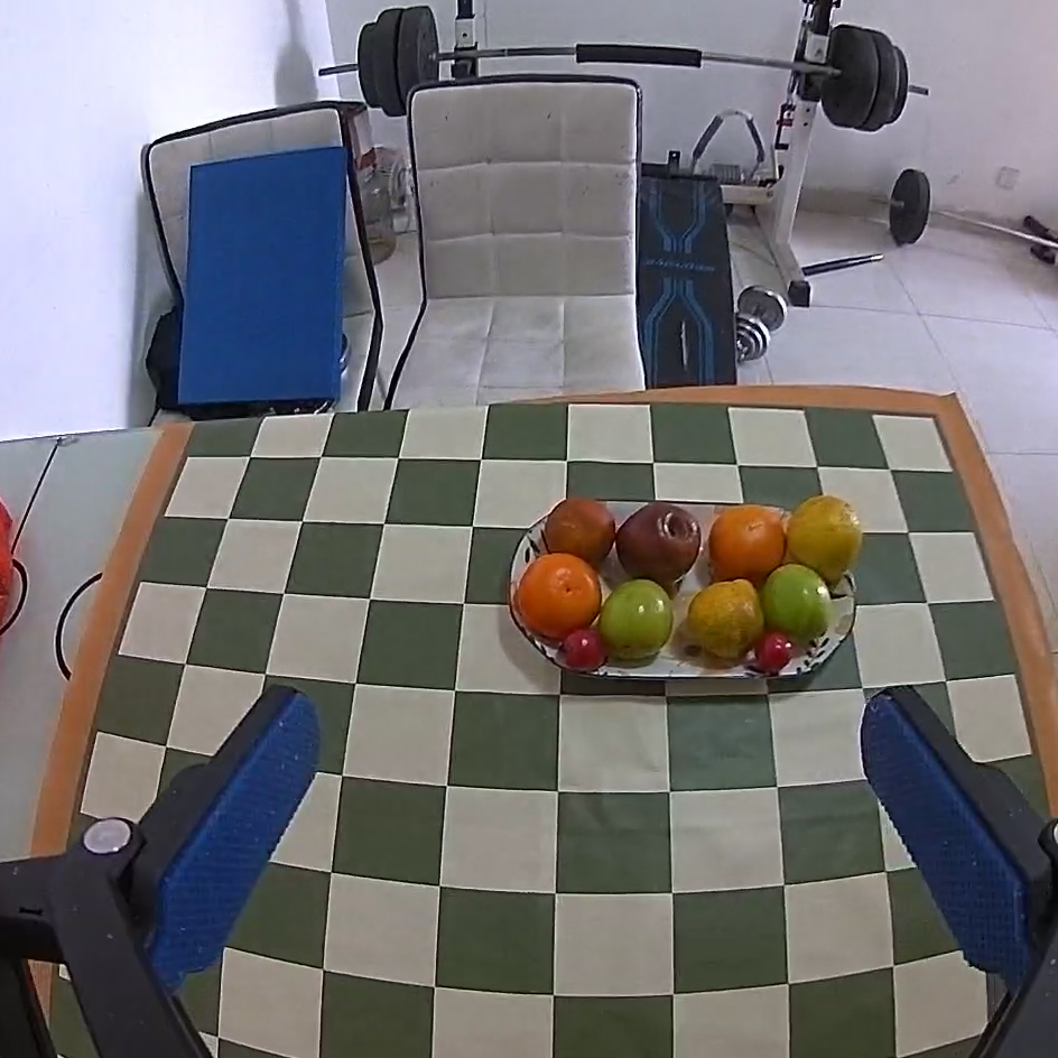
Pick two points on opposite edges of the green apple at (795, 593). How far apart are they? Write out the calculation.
True span ≈ 5.7 cm
Edge pixels: (795, 563), (795, 639)
Span in the image = 639 - 563 = 76 px
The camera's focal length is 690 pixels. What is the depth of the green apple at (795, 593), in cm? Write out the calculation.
Distance from the camera = focal length × true span / span in the image = 690 × 5.7 / 76 = 51.8 cm
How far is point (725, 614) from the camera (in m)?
0.476
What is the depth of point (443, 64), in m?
1.643
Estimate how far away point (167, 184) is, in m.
0.982
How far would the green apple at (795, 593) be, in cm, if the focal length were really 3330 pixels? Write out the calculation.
Distance from the camera = focal length × true span / span in the image = 3330 × 5.7 / 76 = 249.8 cm
